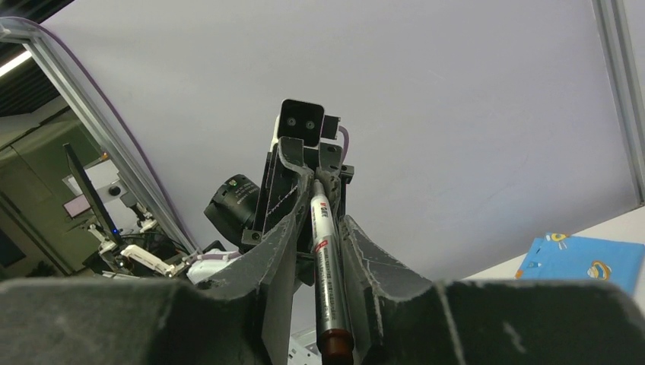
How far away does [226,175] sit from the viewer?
30.12 inches

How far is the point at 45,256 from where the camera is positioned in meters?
4.747

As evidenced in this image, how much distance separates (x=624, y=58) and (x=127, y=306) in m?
0.909

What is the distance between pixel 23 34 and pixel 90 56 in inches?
4.22

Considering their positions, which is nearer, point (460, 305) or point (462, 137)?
point (460, 305)

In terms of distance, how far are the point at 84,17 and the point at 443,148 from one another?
797mm

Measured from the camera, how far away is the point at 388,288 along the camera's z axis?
71 mm

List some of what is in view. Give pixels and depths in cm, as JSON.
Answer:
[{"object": "marker", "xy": [326, 266], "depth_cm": 11.6}, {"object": "blue board", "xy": [586, 259], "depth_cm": 65.8}]

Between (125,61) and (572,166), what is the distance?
1008 mm

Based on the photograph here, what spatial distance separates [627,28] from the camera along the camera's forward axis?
0.619 meters

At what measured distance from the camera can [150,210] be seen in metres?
0.770

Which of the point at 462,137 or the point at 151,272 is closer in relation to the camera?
the point at 462,137

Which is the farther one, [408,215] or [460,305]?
[408,215]

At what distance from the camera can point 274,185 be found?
0.260 m

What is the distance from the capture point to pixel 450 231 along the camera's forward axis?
2.637 ft

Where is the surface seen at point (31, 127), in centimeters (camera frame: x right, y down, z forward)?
(-389.2, -75.7, 438.4)

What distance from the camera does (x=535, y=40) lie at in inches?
25.67

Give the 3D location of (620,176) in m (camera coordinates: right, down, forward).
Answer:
(0.688, -0.017, 0.748)
